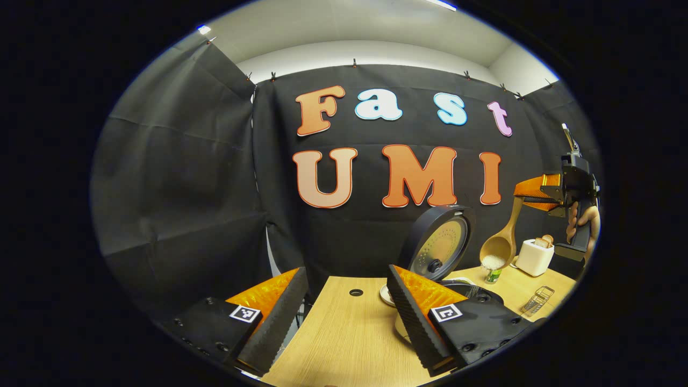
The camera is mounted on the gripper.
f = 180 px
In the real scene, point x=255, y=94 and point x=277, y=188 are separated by 30 inches, point to point.
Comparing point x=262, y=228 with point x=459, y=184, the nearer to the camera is point x=459, y=184.
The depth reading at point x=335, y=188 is 32 inches.
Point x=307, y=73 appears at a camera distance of 31 inches.
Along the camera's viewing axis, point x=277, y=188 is 35 inches out.
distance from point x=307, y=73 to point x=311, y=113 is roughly 14 inches
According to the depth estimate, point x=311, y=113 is 31 inches from the camera.
